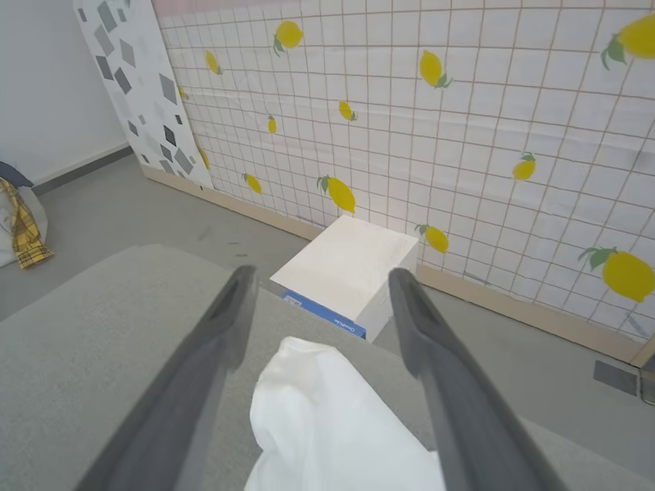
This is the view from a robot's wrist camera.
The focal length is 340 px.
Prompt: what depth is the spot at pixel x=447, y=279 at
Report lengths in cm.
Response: Looks like 78.9 cm.

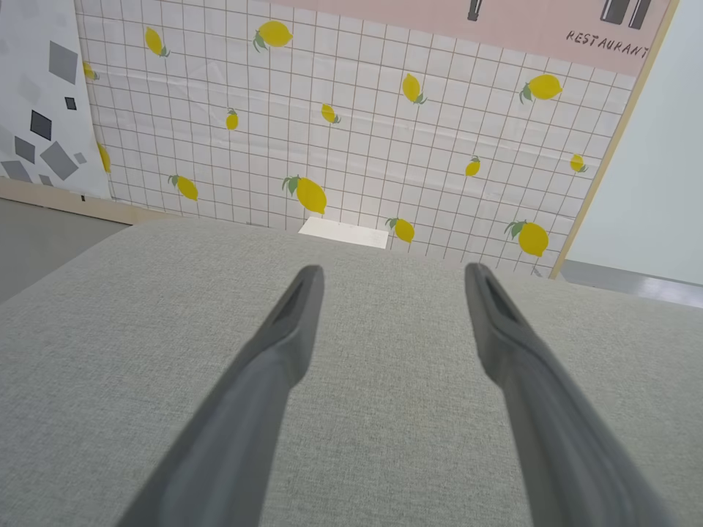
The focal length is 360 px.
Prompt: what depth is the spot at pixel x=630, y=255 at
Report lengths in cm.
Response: Looks like 101.8 cm.

